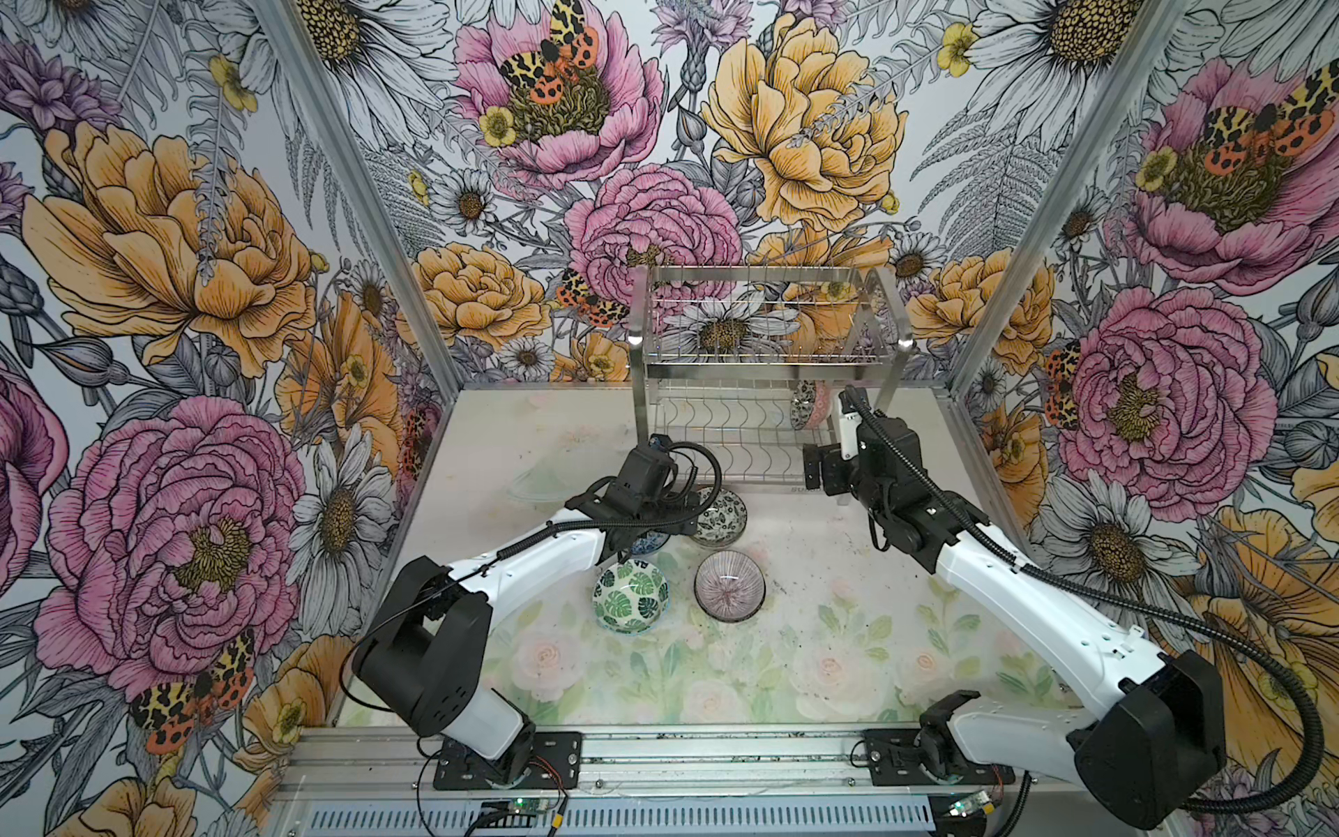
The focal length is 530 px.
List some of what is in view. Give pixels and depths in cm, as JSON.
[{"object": "green leaf pattern bowl", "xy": [630, 596], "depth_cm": 88.0}, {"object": "pink ribbed glass bowl", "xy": [730, 586], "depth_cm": 89.8}]
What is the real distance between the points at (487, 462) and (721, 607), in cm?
56.3
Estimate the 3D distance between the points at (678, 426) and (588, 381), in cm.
28.7
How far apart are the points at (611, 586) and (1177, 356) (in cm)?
88.7
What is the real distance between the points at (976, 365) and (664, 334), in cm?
71.5
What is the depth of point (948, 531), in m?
0.547
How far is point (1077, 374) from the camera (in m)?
0.912
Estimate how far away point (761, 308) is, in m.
1.106
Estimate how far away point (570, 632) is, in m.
0.867
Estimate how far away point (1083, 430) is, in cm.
90.2
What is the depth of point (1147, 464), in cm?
78.0
